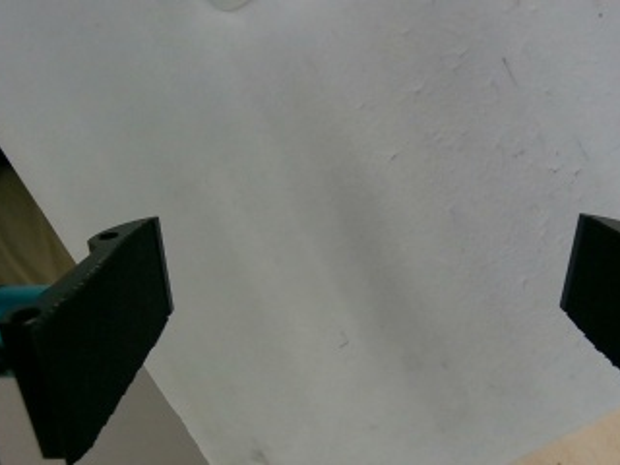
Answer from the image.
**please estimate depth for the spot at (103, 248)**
82 millimeters

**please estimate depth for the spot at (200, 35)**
205 millimeters

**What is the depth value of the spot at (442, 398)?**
217 millimeters

